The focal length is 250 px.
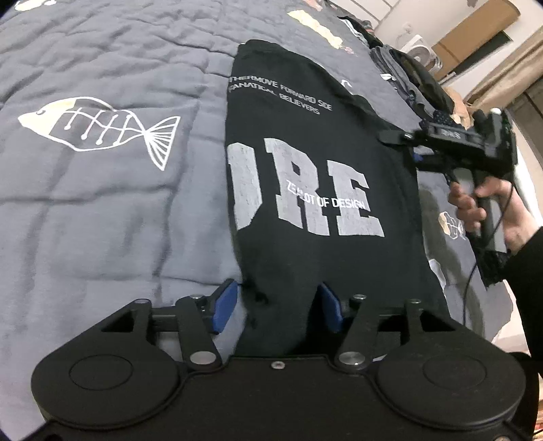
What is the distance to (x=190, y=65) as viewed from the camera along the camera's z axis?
0.21 meters

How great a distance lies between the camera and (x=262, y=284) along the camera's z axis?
13.4cm

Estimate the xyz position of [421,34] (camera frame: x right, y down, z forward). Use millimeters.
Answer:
(1139, -1513, 1345)

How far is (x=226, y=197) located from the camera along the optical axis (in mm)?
172

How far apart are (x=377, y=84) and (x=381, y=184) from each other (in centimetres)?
49.6

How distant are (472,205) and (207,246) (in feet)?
0.94

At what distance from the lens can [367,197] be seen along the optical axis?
221 millimetres

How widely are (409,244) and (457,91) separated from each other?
1895mm

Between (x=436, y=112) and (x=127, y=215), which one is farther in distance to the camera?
(x=436, y=112)

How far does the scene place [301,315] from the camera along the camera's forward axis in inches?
5.16

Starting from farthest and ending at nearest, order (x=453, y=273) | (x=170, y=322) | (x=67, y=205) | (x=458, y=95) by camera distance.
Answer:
(x=458, y=95) → (x=453, y=273) → (x=67, y=205) → (x=170, y=322)

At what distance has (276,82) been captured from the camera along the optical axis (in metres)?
0.23

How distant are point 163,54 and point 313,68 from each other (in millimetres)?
176

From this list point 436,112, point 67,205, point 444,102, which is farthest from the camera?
point 444,102

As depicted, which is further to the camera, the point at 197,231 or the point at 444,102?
the point at 444,102

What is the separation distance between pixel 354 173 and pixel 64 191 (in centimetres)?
23.2

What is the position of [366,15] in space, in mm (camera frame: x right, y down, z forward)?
(605, -1435, 1225)

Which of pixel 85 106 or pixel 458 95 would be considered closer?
pixel 85 106

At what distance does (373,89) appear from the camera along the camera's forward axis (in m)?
0.53

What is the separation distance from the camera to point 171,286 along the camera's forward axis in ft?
0.42

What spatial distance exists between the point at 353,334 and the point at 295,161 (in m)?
0.15

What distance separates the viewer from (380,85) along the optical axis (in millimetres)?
582

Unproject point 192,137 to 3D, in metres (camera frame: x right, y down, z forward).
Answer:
(-0.065, -0.065, 0.177)
